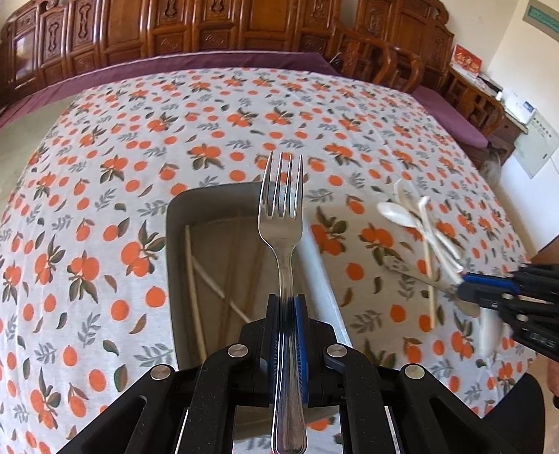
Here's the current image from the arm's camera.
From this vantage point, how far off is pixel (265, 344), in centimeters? The depth is 8.1 cm.
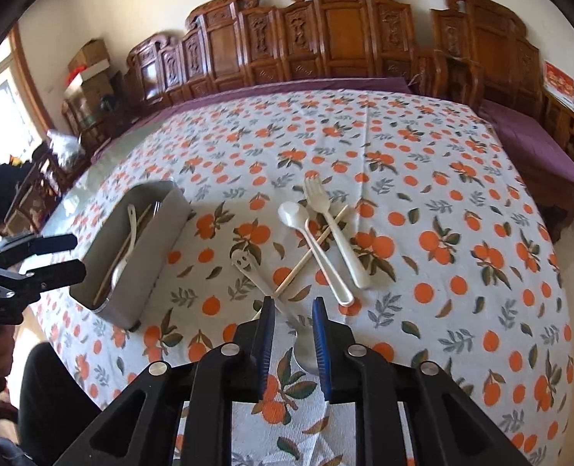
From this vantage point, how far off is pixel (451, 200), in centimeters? The depth is 25.0 cm.
